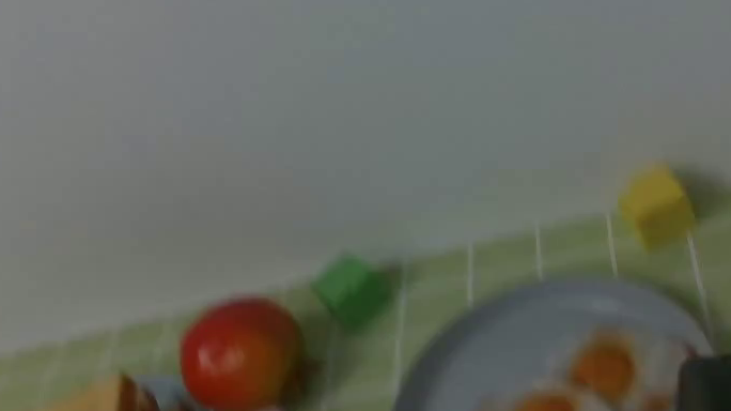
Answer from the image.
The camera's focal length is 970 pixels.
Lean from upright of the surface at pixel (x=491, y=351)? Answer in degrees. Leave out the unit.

82

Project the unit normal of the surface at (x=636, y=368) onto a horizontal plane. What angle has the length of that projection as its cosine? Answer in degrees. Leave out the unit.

86

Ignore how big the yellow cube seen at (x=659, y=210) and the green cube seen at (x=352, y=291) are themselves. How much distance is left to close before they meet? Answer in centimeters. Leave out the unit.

14.0

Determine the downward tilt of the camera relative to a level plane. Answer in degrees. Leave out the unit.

38

